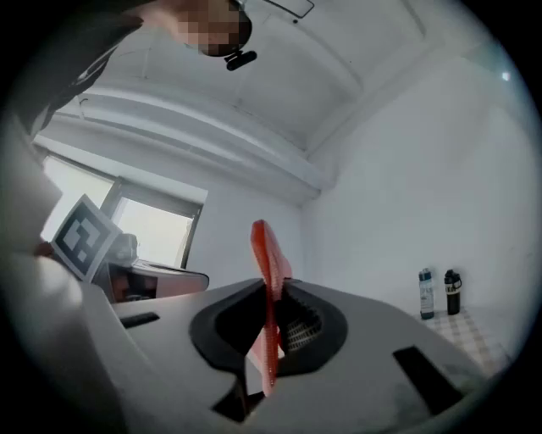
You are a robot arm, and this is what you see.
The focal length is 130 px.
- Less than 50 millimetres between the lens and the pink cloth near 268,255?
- No
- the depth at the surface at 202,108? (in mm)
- The camera is 672 millimetres from the surface at 202,108.
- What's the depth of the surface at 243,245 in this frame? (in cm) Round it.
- Around 96 centimetres.
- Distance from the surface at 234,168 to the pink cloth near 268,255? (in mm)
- 1008 millimetres or so.
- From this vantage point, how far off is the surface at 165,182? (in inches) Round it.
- 32 inches.
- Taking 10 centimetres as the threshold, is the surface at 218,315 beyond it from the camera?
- No
